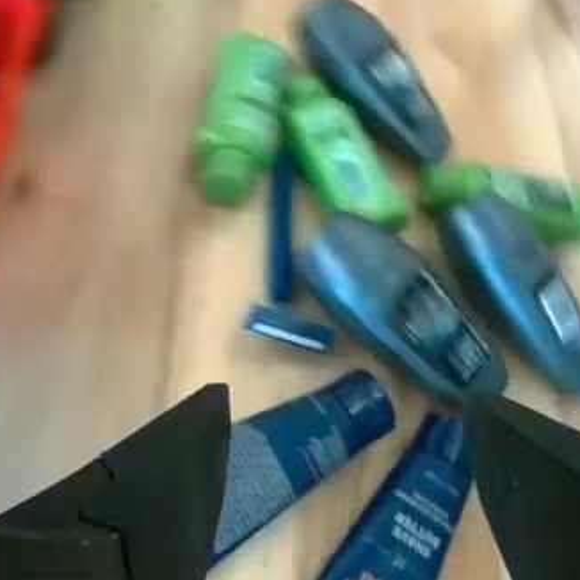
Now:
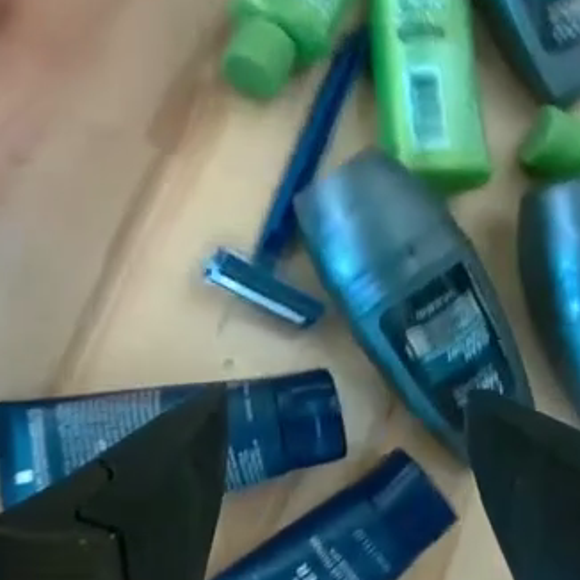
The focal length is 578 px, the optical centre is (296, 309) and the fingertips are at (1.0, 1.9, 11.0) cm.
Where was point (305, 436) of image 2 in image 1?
[368, 413]
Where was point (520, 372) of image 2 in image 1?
[480, 338]
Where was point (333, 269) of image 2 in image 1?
[339, 296]
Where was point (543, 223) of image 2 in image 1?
[457, 235]
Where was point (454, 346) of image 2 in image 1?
[438, 327]
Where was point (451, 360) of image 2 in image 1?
[440, 337]
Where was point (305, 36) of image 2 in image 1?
[256, 152]
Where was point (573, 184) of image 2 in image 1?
[467, 204]
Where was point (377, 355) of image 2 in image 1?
[388, 349]
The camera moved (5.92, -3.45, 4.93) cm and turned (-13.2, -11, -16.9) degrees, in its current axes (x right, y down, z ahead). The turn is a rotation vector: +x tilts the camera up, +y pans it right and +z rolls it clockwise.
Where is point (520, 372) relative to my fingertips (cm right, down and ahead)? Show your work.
In image 1: (480, 338)
Lens distortion: small
Without the rotation = (480, 338) rotated by (13.2, 11, 16.9) degrees = (614, 277)
Shift in y = 277 - 372 = -95 px
Pixels from centre = 277 - 309 = -32 px
Depth = (focal length * move down - pixels from centre * move ahead) / shift = (578 * (-3.45) - (-32) * 4.93) / (-95) = (-1994.1 - (-157.76)) / (-95) = -1836.34 / (-95) = 19.3 cm
Right of the camera = (x - centre x) * depth / focal length = (520 - 296) * 19.3 / 578 = 7.5 cm
Down from the camera = (y - centre y) * depth / focal length = (372 - 309) * 19.3 / 578 = 2.1 cm
From the fingertips = (right, down, depth) - fingertips = (7.5, 2.1, 19.3) - (1.0, 1.9, 11.0) = (6.5, 0.2, 8.3) cm
Is that point where the fingertips would close? no
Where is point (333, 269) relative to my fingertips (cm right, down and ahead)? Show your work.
In image 1: (339, 296)
Lens distortion: small
Without the rotation = (339, 296) rotated by (13.2, 11, 16.9) degrees = (478, 190)
Shift in x = 478 - 333 = 145 px
Pixels from centre = 478 - 296 = 182 px
Depth = (focal length * move right - pixels from centre * move ahead) / shift = (578 * 5.92 - 182 * 4.93) / 145 = (3421.76 - 897.26) / 145 = 2524.5 / 145 = 17.4 cm
Right of the camera = (x - centre x) * depth / focal length = (333 - 296) * 17.4 / 578 = 1.1 cm
Down from the camera = (y - centre y) * depth / focal length = (269 - 309) * 17.4 / 578 = -1.2 cm
From the fingertips = (right, down, depth) - fingertips = (1.1, -1.2, 17.4) - (1.0, 1.9, 11.0) = (0.1, -3.1, 6.4) cm
Is that point where the fingertips would close? no
